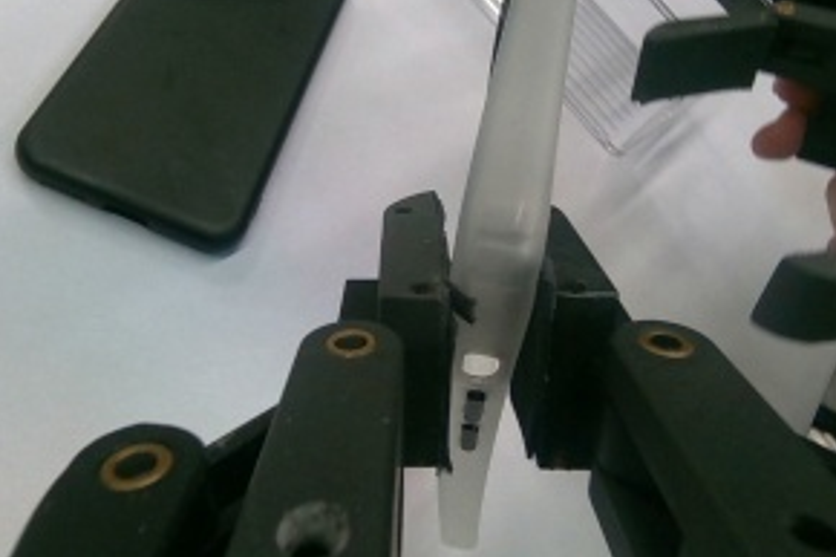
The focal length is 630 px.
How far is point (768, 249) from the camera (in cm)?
36.6
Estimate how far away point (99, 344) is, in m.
0.191
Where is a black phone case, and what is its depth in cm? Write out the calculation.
Location: (154, 131)
Endpoints: (104, 22), (293, 117)
Size in pixels = √((293 - 104)² + (117 - 22)²) = 212 px
True size ≈ 7.5 cm
Distance from the camera = focal length · true size / size in pixels = 630 · 7.5 / 212 = 22.3 cm
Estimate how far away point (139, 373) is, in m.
0.192
